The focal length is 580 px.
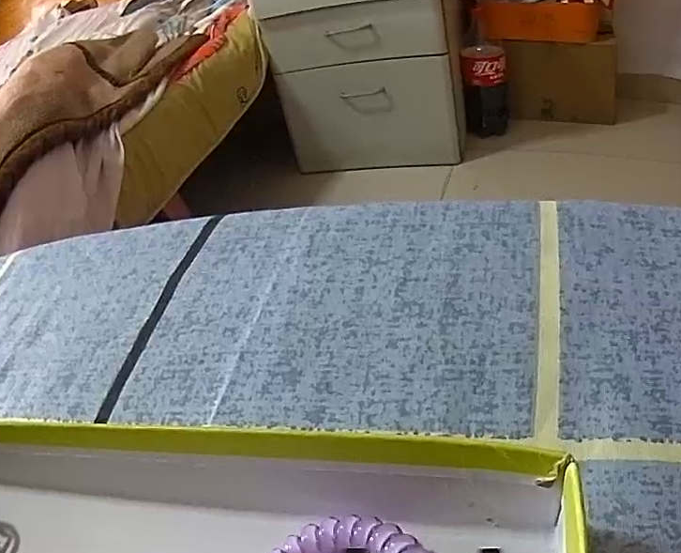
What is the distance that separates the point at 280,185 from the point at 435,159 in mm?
367

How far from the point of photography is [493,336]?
180 millimetres

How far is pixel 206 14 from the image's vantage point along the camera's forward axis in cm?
127.7

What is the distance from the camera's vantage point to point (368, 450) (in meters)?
0.126

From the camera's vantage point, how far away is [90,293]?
26.5 centimetres

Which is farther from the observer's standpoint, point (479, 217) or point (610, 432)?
point (479, 217)

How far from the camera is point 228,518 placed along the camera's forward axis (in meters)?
0.148

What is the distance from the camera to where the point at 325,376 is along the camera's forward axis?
0.184m

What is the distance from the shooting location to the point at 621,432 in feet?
0.468

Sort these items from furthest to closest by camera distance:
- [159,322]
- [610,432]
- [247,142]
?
[247,142], [159,322], [610,432]

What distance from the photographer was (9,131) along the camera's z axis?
26.91 inches

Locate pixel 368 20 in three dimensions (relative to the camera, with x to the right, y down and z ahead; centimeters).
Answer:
(4.0, -53.1, 110.5)

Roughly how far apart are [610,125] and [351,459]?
1.452 meters

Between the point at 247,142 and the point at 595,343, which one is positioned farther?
the point at 247,142

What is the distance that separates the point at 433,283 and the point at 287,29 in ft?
3.600

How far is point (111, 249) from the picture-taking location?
291 millimetres

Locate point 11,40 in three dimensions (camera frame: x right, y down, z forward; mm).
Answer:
(-1079, -841, 1574)

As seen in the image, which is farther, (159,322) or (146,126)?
(146,126)

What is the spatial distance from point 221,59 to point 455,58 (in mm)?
487

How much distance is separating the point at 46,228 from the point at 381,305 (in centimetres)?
61.0

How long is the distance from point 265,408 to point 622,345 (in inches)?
4.53

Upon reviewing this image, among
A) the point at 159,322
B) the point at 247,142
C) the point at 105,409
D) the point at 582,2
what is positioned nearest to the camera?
the point at 105,409

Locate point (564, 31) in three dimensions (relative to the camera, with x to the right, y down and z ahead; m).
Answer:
(0.493, -0.611, 1.219)
